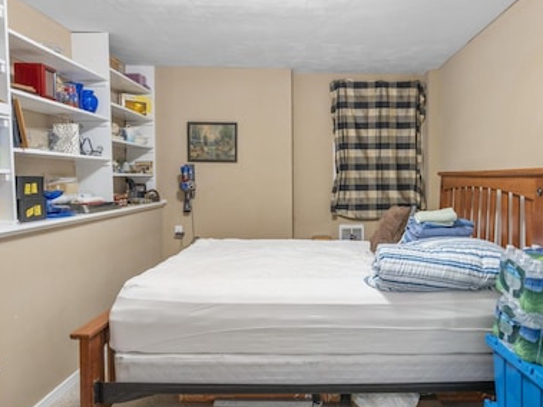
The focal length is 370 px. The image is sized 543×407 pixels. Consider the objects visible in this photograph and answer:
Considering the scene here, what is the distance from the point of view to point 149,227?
3.83 metres

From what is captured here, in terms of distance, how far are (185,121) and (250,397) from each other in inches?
114

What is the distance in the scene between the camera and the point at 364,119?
4061 millimetres

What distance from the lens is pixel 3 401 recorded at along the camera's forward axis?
79.1 inches

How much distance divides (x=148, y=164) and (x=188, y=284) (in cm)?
243

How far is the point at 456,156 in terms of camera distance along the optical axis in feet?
11.2

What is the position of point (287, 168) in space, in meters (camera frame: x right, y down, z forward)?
(0.19, -0.39, 4.05)

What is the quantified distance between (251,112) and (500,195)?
2648 mm

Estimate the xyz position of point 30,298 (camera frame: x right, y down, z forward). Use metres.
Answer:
(-1.30, 0.52, 2.19)

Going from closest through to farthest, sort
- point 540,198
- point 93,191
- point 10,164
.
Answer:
1. point 540,198
2. point 10,164
3. point 93,191

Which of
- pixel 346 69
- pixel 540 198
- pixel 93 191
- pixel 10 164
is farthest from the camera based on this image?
pixel 346 69

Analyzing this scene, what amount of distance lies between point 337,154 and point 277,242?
1468 mm

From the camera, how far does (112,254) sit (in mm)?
3068

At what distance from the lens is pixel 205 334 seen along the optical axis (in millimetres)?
1792

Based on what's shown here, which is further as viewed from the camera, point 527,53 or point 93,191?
point 93,191

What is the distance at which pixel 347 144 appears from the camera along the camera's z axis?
161 inches

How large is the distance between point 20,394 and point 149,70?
3083mm

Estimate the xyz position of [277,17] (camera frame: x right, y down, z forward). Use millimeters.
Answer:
(55, -1365, 2684)

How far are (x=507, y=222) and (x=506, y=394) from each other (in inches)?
39.2

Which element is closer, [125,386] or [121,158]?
[125,386]

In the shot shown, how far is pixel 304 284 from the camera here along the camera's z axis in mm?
1886

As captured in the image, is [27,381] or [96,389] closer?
[96,389]

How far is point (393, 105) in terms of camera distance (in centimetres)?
402
